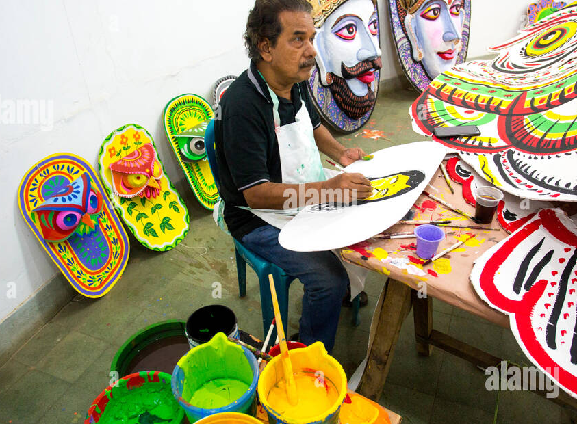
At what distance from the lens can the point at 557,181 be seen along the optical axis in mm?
1330

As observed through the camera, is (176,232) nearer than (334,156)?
No

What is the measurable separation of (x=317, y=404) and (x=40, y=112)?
2114 mm

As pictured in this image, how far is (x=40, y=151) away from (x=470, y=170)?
2.16 meters

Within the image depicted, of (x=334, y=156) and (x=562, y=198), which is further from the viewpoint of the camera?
(x=334, y=156)

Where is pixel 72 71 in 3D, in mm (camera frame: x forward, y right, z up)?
(2376, -1176, 766)

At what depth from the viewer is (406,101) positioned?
5.18 metres

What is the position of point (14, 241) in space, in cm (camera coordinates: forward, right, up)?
(218, -138, -16)

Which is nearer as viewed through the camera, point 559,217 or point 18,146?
point 559,217

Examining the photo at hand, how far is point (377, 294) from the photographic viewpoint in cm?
248

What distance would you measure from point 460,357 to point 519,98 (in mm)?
1319

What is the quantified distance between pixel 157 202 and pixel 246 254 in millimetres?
1331

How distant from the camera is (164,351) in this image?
1.72 m

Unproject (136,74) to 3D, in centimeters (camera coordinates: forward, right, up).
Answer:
(277, -97, 88)

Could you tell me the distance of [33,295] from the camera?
7.52 ft

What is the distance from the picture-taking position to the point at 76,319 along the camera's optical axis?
2365 millimetres

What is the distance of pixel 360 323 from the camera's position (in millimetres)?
2239

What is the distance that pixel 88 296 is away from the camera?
8.08 feet

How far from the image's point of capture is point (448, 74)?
2451mm

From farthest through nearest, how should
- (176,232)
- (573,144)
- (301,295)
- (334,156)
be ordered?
1. (176,232)
2. (301,295)
3. (334,156)
4. (573,144)

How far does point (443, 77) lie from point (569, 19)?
0.94m

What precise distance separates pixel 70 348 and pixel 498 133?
2.38 m

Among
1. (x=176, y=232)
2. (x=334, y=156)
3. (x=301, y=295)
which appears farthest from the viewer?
(x=176, y=232)
